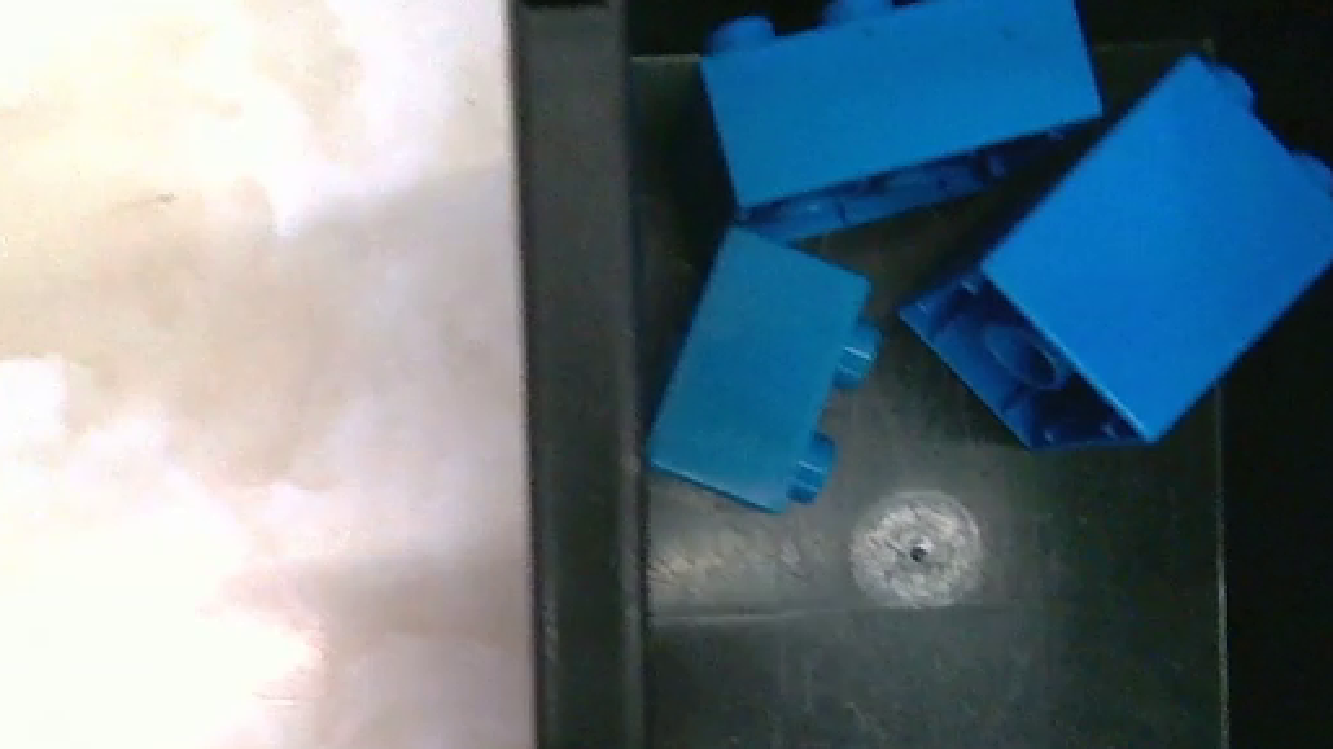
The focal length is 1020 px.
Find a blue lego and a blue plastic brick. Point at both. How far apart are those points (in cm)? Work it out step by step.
Blue lego: at (864, 117), depth ~ 12.6 cm
Blue plastic brick: at (1186, 229), depth ~ 12.7 cm
Offset across the image ~ 4.3 cm
Depth offset = 12.7 - 12.6 = 0.1 cm
Straight-line distance = sqrt(offset across the image**2 + depth offset**2) = sqrt(4.3**2 + 0.1**2) = 4.3 cm
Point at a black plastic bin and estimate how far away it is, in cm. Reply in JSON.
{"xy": [1147, 708], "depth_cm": 16.0}
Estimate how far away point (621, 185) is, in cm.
8.3
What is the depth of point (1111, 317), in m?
0.13
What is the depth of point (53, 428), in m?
0.16
